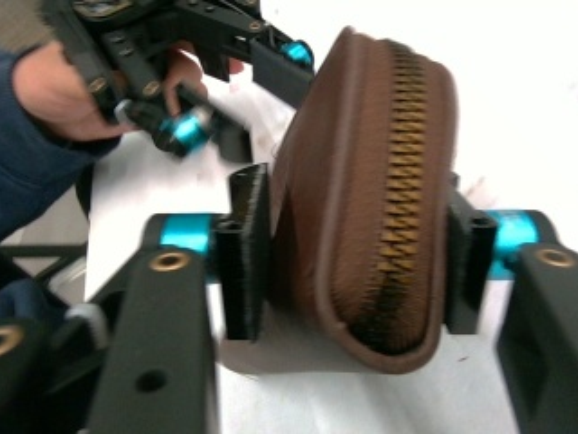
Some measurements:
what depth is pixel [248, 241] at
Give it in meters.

0.081

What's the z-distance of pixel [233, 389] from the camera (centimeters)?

14.9

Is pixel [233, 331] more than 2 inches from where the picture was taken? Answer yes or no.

Yes.

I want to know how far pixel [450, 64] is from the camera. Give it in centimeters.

20.4

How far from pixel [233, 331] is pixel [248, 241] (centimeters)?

2.1

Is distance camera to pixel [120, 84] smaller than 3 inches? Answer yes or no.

No.

